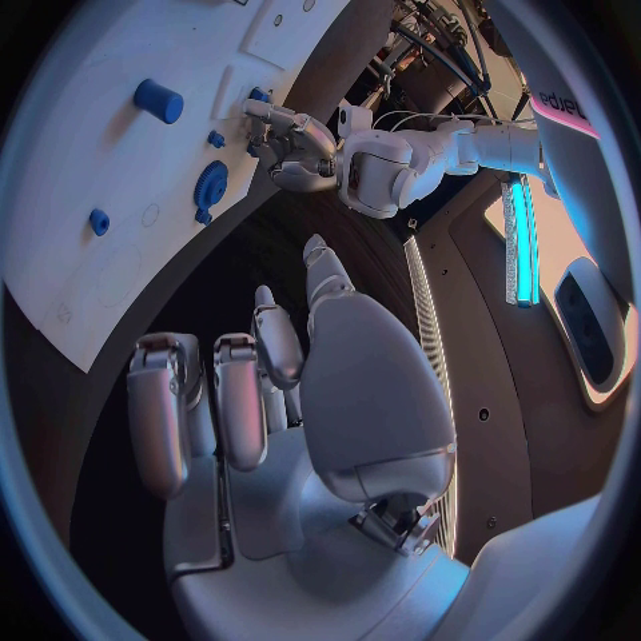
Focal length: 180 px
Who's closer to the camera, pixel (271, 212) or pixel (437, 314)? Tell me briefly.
Pixel (271, 212) is closest.
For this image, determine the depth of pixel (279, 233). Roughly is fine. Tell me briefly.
86 cm from the camera.
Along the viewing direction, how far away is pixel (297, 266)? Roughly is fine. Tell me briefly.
About 86 cm from the camera.
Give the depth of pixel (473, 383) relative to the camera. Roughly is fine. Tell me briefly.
I'd estimate 111 cm.
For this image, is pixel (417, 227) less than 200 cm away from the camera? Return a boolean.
False
